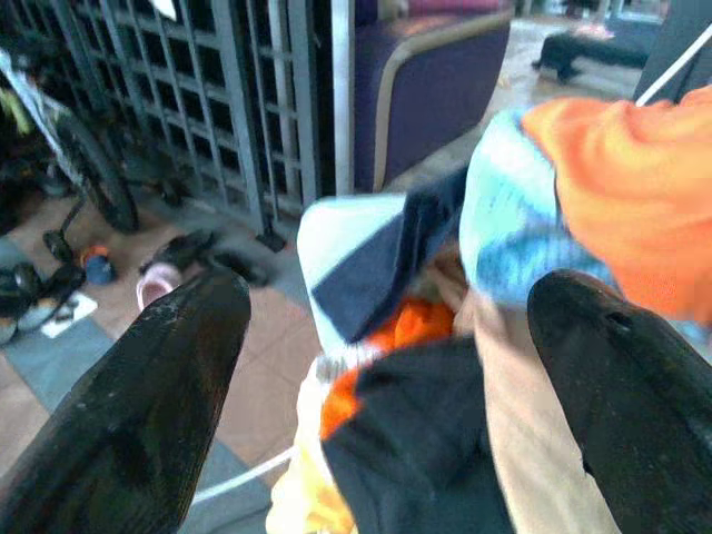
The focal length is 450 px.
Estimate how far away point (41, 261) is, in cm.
113.0
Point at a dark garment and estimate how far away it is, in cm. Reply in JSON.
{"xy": [362, 292], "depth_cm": 27.4}
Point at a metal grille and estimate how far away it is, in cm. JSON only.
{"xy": [206, 86], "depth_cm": 106.7}
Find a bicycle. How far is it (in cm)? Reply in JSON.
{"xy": [82, 158], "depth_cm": 111.8}
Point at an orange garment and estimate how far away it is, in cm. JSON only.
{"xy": [634, 166], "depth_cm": 18.5}
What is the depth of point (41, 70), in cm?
108.9
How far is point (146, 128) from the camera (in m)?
1.306
